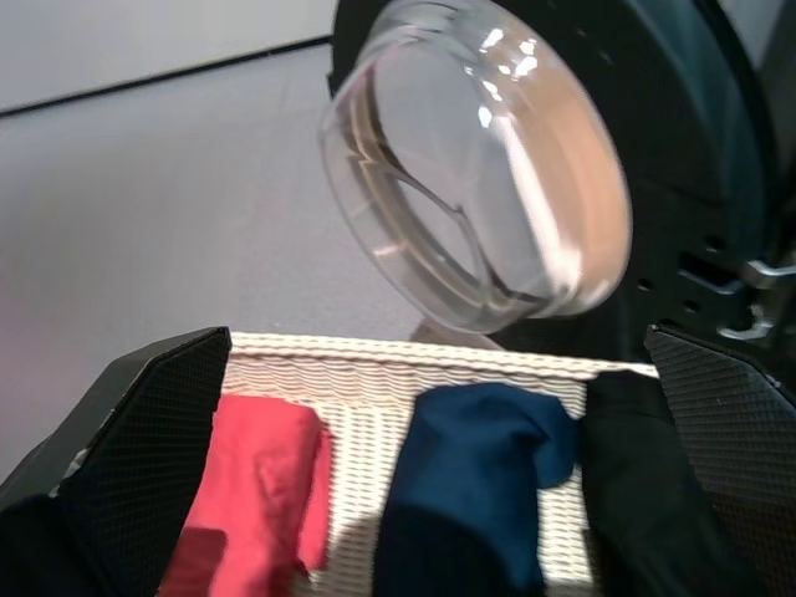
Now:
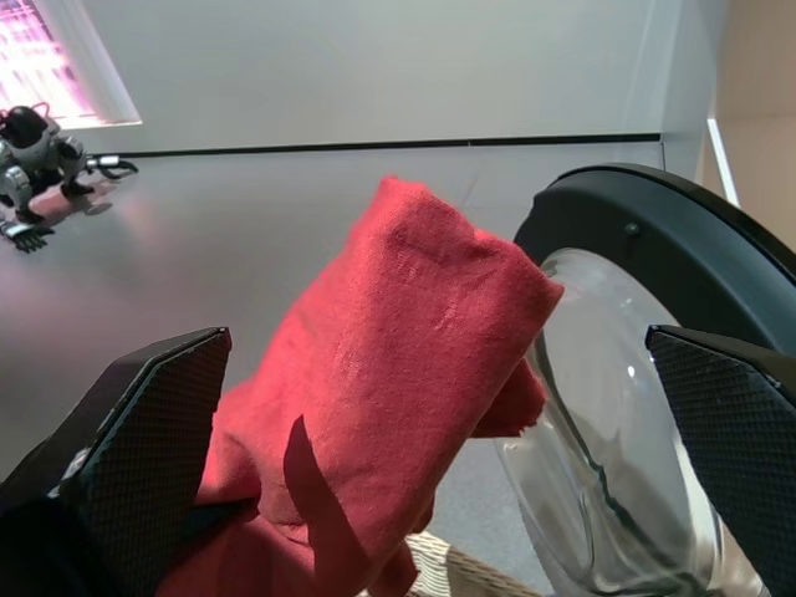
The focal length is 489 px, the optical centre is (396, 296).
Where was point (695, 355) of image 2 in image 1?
on the gripper
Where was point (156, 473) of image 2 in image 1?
on the gripper
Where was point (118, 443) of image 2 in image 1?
on the gripper
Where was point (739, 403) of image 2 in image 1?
on the gripper
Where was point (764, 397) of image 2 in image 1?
on the gripper
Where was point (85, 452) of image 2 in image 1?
on the gripper
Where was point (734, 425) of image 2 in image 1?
on the gripper
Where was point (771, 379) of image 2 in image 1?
on the gripper
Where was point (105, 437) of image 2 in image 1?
on the gripper
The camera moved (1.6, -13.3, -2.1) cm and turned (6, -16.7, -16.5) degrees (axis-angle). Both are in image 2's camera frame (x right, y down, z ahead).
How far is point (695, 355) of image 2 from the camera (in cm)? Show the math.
Match in image 1: it moves with the camera, so can't triangulate
Estimated depth ≈ 9.2 cm
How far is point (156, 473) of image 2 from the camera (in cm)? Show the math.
Match in image 1: it moves with the camera, so can't triangulate
Estimated depth ≈ 7.3 cm
